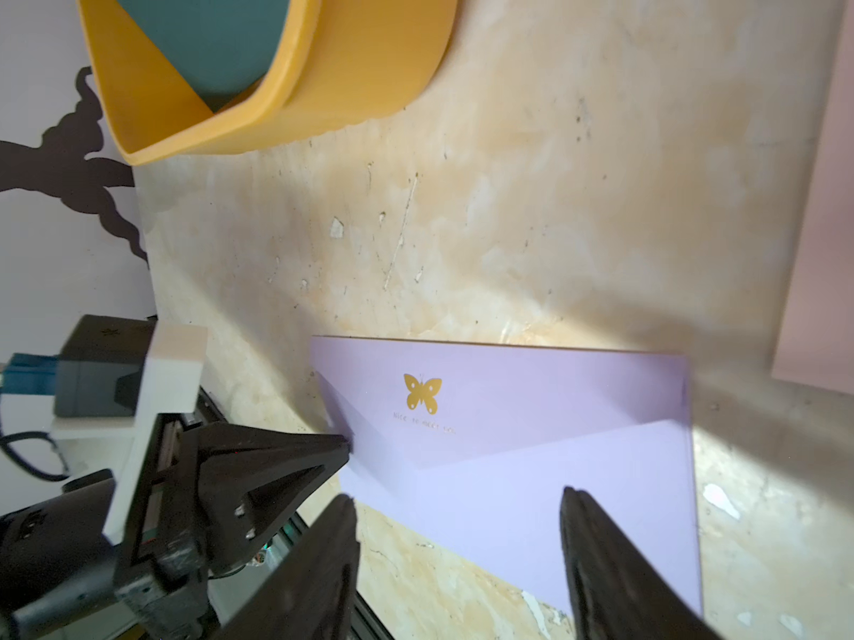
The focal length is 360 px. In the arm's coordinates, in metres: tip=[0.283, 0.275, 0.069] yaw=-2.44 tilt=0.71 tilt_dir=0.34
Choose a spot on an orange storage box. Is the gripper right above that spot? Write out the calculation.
Orange storage box: pixel (348, 72)
Spot straight below the gripper: (556, 420)
Error right in the image ≈ -0.055 m
Error up in the image ≈ 0.112 m
Image right, in the arm's axes = (cos(yaw), sin(yaw)) = (cos(-2.44), sin(-2.44)) = (-0.764, -0.645)
Image up, in the arm's axes = (-sin(yaw), cos(yaw)) = (0.645, -0.764)
Move = error right * image right + error up * image up = -0.055 * (-0.764, -0.645) + 0.112 * (0.645, -0.764) = (0.114, -0.050) m
Goal = tip + move = (0.283, 0.275) + (0.114, -0.050) = (0.397, 0.225) m
Length of the move = sqrt(0.114^2 + (-0.050)^2) = 0.124 m
Lined up (within 0.02 m)? 0.124 >= 0.02, so no
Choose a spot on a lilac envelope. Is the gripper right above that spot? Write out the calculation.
Lilac envelope: pixel (514, 443)
Spot straight below the gripper: (556, 420)
Error right in the image ≈ -0.018 m
Error up in the image ≈ -0.017 m
Image right, in the arm's axes = (cos(yaw), sin(yaw)) = (cos(-2.44), sin(-2.44)) = (-0.764, -0.645)
Image up, in the arm's axes = (-sin(yaw), cos(yaw)) = (0.645, -0.764)
Move = error right * image right + error up * image up = -0.018 * (-0.764, -0.645) + (-0.017) * (0.645, -0.764) = (0.003, 0.025) m
Goal = tip + move = (0.283, 0.275) + (0.003, 0.025) = (0.286, 0.300) m
Length of the move = sqrt(0.003^2 + 0.025^2) = 0.025 m
Lined up (within 0.02 m)? 0.025 >= 0.02, so no
